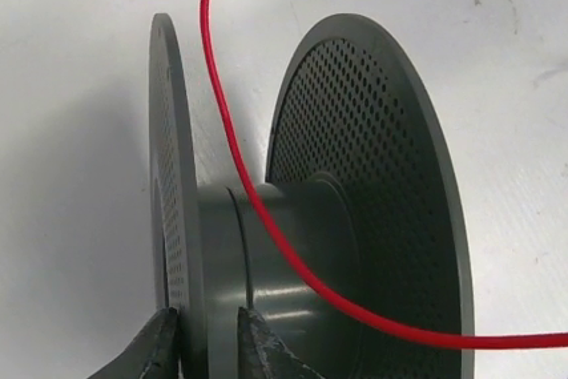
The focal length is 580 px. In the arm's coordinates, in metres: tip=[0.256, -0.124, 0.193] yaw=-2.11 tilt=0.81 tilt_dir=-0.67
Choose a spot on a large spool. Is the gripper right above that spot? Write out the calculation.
Large spool: pixel (358, 192)
Where the gripper would land: (202, 306)
Error right in the image ~ 0.051 m
Error up in the image ~ 0.035 m
Image right, in the arm's axes = (cos(yaw), sin(yaw)) = (cos(-2.11), sin(-2.11)) = (-0.513, -0.858)
Image up, in the arm's axes = (-sin(yaw), cos(yaw)) = (0.858, -0.513)
Move = error right * image right + error up * image up = 0.051 * (-0.513, -0.858) + 0.035 * (0.858, -0.513) = (0.004, -0.062) m
Target = tip + move = (0.256, -0.124) + (0.004, -0.062) = (0.260, -0.186) m
Length of the move = sqrt(0.004**2 + (-0.062)**2) = 0.062 m
Lined up (within 0.02 m)? 0.062 >= 0.02, so no
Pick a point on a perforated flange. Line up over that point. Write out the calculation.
Perforated flange: pixel (354, 133)
Where the gripper would land: (202, 306)
Error right in the image ~ 0.050 m
Error up in the image ~ 0.053 m
Image right, in the arm's axes = (cos(yaw), sin(yaw)) = (cos(-2.11), sin(-2.11)) = (-0.513, -0.858)
Image up, in the arm's axes = (-sin(yaw), cos(yaw)) = (0.858, -0.513)
Move = error right * image right + error up * image up = 0.050 * (-0.513, -0.858) + 0.053 * (0.858, -0.513) = (0.020, -0.070) m
Target = tip + move = (0.256, -0.124) + (0.020, -0.070) = (0.276, -0.194) m
Length of the move = sqrt(0.020**2 + (-0.070)**2) = 0.073 m
Lined up before moving (within 0.02 m)? 0.073 >= 0.02, so no
